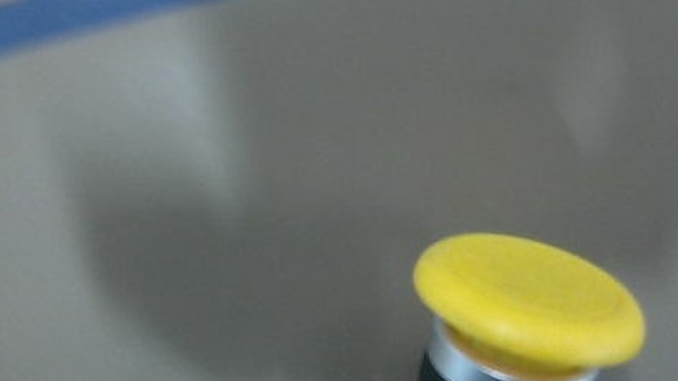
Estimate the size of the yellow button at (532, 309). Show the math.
Physical size ~ 4.2 cm
Edges: (414, 276), (641, 340)
Size in the image = sqrt((641 - 414)**2 + (340 - 276)**2) = 236 px
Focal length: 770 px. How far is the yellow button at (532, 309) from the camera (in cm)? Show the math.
Distance = focal length * physical size / size in the image = 770 * 4.2 / 236 = 13.7 cm
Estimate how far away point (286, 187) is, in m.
0.162
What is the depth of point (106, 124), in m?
0.157
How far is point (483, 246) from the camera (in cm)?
15.1
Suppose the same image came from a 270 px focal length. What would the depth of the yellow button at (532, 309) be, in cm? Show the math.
Distance = focal length * physical size / size in the image = 270 * 4.2 / 236 = 4.8 cm
